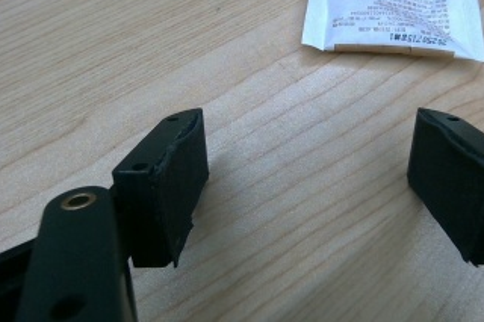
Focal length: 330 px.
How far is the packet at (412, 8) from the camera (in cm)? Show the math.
Actual size: about 6.6 cm
Endpoints: (308, 2), (479, 13)
Apparent size = sqrt((479 - 308)^2 + (13 - 2)^2) = 171 px
Distance from the camera = focal length * actual size / apparent size = 330 * 6.6 / 171 = 12.7 cm
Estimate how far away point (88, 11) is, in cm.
13.2
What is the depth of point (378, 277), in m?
0.091
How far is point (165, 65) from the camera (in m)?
0.121
